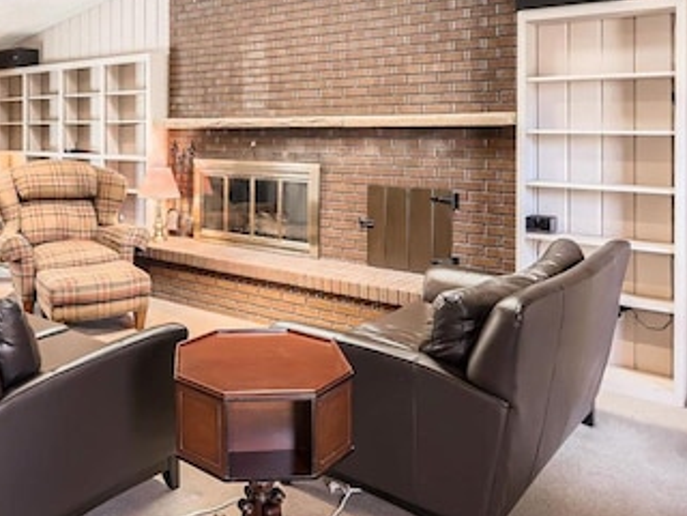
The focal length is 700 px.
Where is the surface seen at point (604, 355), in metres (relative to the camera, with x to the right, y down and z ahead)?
(1.06, 0.39, 3.25)

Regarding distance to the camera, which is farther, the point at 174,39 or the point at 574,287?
the point at 174,39

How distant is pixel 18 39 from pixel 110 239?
134 inches

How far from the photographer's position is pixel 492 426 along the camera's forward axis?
7.10 ft

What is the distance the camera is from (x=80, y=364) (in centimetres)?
208

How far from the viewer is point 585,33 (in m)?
3.96

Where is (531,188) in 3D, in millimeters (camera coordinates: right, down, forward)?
(1020, -409, 4127)

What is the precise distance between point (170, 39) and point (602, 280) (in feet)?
13.8

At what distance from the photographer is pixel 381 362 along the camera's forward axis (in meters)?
2.36

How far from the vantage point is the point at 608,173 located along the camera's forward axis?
404cm

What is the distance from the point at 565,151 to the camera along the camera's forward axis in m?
4.13

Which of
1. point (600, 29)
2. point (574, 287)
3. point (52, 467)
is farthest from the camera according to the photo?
point (600, 29)

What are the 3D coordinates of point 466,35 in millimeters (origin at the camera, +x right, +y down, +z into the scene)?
(734, -1361, 4312)

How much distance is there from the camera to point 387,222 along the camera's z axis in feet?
15.5

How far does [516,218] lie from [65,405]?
2.89m

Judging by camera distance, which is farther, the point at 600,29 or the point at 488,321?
the point at 600,29

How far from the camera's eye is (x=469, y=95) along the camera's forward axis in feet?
14.3

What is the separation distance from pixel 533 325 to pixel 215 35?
159 inches

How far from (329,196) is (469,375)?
289cm

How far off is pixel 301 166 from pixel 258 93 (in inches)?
27.2

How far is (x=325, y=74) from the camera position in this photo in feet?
16.0

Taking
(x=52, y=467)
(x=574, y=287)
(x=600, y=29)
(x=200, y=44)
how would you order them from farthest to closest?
1. (x=200, y=44)
2. (x=600, y=29)
3. (x=574, y=287)
4. (x=52, y=467)

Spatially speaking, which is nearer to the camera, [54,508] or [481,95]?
[54,508]
